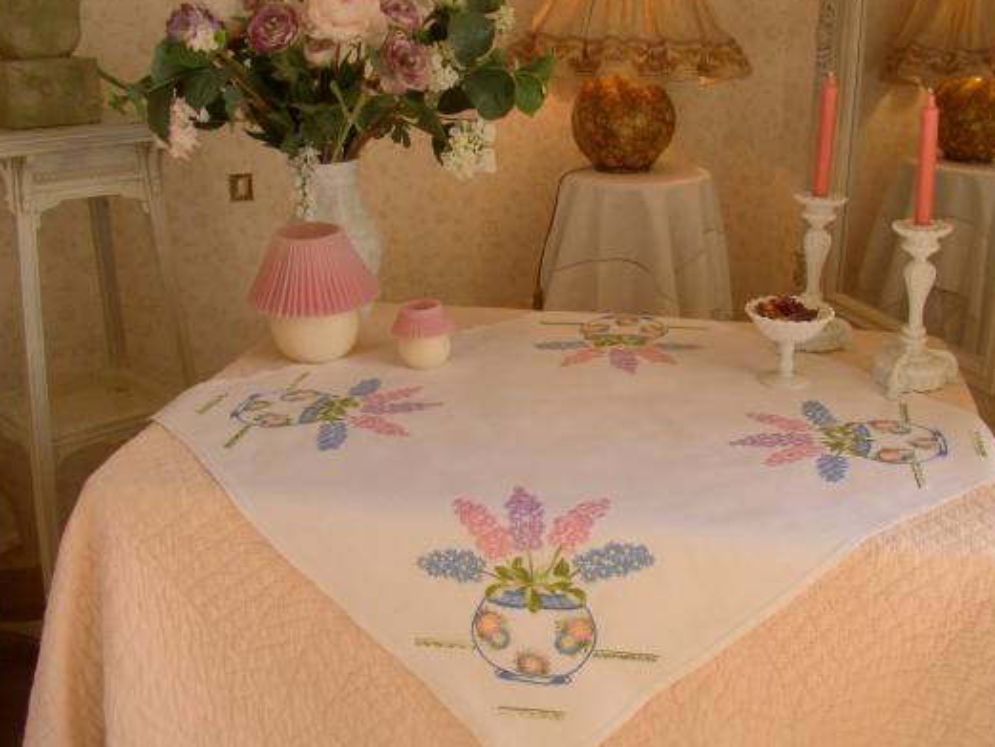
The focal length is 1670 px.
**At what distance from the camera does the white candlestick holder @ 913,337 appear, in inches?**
Around 83.0 in.

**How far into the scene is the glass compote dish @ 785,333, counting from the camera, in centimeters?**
It's 207.0 cm away.

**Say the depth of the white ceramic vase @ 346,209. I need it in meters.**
Close to 2.263 m.

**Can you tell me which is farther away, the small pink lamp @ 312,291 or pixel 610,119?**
pixel 610,119

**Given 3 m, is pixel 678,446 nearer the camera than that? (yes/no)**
yes

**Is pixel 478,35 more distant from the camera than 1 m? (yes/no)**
yes

